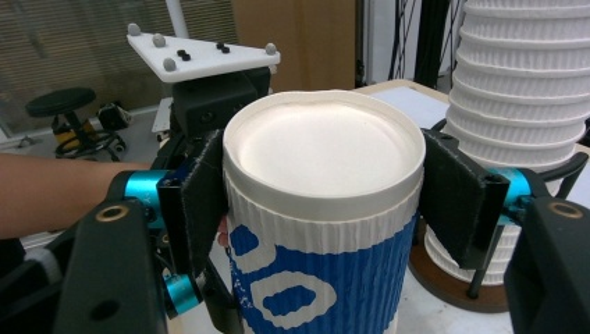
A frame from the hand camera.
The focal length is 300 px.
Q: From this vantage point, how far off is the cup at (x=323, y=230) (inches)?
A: 2.9
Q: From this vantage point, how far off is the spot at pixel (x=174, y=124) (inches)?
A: 7.3
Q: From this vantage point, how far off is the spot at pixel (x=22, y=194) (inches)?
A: 10.8
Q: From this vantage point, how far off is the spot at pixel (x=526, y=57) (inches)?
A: 6.0
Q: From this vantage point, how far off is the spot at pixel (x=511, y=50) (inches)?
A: 6.1
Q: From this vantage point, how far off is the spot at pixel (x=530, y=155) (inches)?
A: 7.0
